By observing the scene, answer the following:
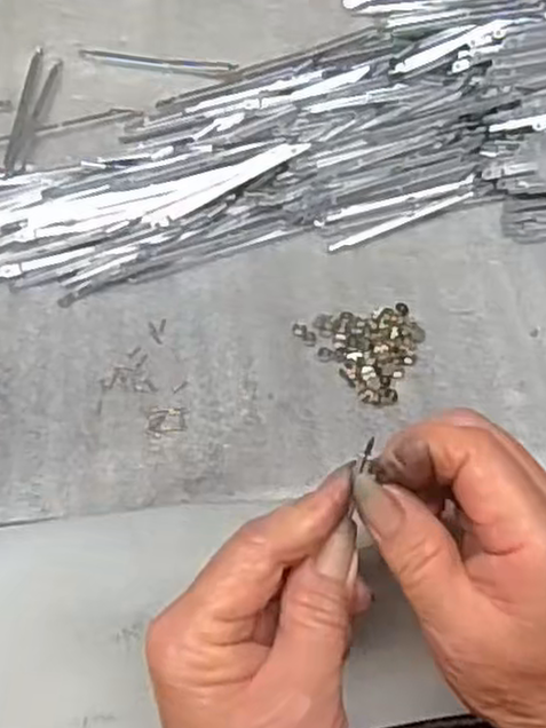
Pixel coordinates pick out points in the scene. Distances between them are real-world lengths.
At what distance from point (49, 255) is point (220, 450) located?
0.425 ft

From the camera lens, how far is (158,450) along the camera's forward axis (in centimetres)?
37.3

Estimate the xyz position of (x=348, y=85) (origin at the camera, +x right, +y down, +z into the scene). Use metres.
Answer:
(0.041, -0.151, 0.435)

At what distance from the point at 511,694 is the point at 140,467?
0.582 feet

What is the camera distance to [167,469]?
368mm

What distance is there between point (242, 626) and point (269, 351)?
6.37 inches

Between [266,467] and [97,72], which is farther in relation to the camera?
[97,72]

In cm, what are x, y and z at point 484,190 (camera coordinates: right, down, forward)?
(10.8, -8.9, 41.5)

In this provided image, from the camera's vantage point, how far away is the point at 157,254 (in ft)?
1.326

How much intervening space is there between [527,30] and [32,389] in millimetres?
316

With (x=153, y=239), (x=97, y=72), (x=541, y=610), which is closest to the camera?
(x=541, y=610)

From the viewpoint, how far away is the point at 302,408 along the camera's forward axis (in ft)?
1.234

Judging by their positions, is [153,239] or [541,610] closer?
[541,610]

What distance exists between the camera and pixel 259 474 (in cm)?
36.2

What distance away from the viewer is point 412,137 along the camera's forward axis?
0.414 metres

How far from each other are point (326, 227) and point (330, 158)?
0.036m

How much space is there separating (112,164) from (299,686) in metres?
0.279

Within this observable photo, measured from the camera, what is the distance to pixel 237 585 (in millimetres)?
249

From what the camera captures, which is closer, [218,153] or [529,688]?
[529,688]

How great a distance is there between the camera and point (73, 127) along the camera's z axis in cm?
44.2

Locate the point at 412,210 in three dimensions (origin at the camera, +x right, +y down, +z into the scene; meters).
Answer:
(0.071, -0.079, 0.415)

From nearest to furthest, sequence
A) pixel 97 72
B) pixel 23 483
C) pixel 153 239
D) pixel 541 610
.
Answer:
pixel 541 610 → pixel 23 483 → pixel 153 239 → pixel 97 72

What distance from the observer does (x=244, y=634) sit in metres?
0.250
